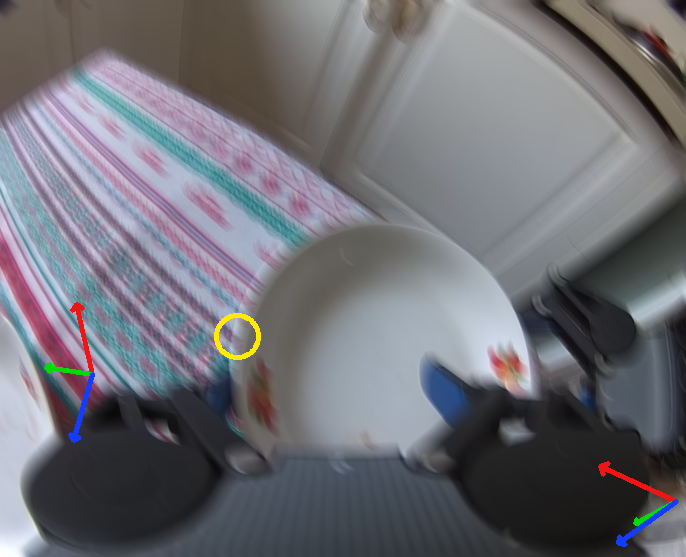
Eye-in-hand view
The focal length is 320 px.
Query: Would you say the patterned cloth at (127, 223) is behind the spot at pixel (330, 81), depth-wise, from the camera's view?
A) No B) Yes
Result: A) No
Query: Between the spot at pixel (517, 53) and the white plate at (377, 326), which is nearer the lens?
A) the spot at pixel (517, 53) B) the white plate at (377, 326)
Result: B) the white plate at (377, 326)
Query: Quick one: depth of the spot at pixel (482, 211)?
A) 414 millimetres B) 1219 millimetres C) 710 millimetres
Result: C) 710 millimetres
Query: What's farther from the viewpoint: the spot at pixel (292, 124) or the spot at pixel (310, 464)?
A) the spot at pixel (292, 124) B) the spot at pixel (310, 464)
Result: A) the spot at pixel (292, 124)
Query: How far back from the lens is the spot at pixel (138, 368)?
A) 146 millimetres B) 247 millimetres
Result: A) 146 millimetres
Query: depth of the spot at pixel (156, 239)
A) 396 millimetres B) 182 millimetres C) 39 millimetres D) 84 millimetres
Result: B) 182 millimetres
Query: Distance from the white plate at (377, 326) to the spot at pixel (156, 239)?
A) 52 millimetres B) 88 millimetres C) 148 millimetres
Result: C) 148 millimetres
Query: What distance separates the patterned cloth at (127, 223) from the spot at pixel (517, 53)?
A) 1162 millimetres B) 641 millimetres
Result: B) 641 millimetres
